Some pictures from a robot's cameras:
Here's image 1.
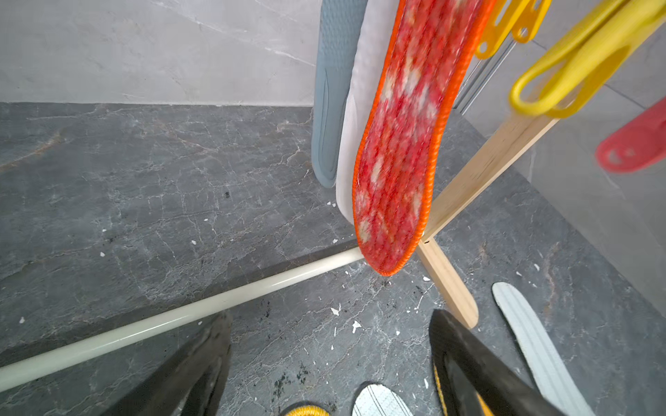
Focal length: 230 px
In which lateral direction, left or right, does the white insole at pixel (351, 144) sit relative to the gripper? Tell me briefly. Right, as far as I can tell.
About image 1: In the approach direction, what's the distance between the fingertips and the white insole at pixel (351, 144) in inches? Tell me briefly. Looks like 5.5 inches.
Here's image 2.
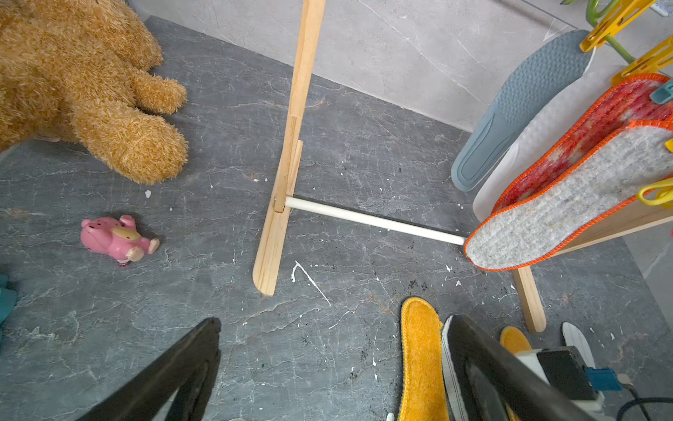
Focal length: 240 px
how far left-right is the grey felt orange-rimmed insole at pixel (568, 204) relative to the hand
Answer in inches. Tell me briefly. Around 10.0 inches to the right.
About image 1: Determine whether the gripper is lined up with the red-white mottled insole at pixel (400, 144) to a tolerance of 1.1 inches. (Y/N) N
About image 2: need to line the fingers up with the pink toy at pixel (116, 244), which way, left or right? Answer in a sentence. For the pink toy at pixel (116, 244), it's left.
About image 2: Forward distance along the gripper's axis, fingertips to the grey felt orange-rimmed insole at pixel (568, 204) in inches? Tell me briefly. 6.5 inches ahead.
